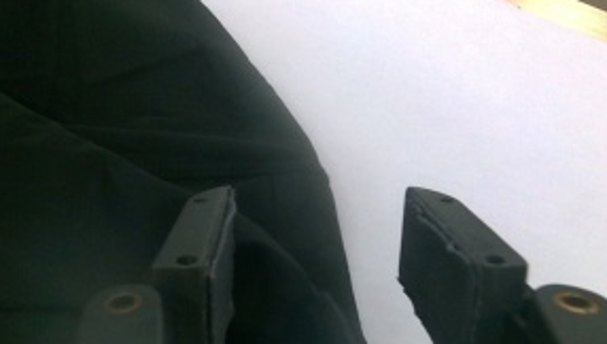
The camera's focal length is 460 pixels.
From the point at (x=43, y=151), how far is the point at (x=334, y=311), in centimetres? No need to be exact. ~12 cm
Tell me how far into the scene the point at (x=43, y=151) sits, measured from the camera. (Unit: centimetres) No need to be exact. ~16 cm
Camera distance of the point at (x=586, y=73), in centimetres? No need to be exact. ~28 cm
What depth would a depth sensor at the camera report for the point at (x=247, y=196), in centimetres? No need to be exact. ~17 cm
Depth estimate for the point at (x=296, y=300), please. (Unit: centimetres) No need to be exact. ~13 cm
